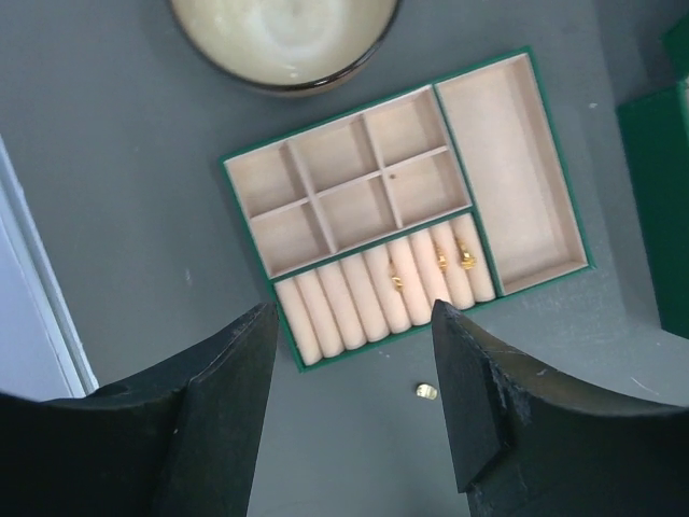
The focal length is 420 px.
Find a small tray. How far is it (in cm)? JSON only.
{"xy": [560, 231], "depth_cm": 30.0}
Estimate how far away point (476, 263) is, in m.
0.284
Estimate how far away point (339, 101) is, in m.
0.290
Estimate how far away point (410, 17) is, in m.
0.285
